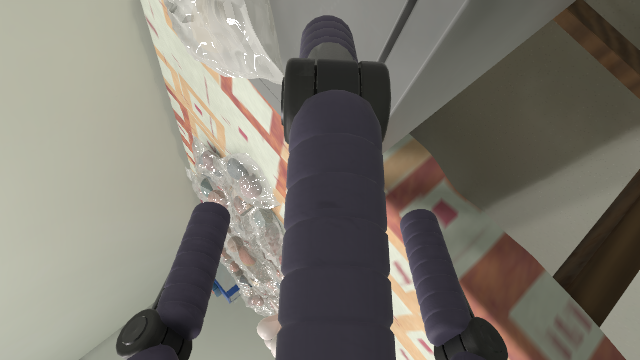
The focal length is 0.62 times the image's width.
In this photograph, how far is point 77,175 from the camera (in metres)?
1.054

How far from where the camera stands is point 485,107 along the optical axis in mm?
1222

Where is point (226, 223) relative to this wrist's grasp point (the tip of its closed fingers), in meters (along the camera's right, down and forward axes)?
(-0.033, 0.014, 0.012)

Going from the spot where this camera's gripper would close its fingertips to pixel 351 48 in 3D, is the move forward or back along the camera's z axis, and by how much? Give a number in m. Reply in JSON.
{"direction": "back", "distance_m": 0.041}

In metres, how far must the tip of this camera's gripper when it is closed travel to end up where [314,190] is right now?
0.081

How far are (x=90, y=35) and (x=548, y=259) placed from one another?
4.877 ft

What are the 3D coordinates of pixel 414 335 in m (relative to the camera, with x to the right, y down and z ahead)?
(0.148, 0.244, 0.632)

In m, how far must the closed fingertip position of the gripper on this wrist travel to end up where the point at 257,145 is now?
0.561

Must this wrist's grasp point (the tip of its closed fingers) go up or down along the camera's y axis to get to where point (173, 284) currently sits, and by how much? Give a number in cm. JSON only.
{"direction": "down", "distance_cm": 2.9}

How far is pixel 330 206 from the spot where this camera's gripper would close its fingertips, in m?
0.083

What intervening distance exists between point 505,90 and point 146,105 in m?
0.971

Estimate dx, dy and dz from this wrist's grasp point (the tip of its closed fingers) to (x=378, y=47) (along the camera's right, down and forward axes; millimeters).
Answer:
(27, -62, 53)

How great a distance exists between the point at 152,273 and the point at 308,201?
8.179ft

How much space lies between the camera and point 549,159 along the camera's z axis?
1.155 metres

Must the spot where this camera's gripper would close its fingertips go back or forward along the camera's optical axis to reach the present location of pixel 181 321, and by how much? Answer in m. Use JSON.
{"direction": "back", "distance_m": 0.021}

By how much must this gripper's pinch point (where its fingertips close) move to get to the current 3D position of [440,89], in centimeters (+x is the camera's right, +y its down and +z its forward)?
(7.8, -5.9, 12.7)

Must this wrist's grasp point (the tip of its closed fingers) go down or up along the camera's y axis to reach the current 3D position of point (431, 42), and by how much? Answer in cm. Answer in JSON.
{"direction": "up", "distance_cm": 5.6}

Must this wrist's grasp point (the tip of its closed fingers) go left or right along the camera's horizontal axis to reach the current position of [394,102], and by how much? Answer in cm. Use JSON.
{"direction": "right", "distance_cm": 3.8}

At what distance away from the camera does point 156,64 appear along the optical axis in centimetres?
92.5

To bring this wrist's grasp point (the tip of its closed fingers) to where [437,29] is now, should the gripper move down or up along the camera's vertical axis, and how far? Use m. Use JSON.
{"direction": "up", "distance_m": 0.059}
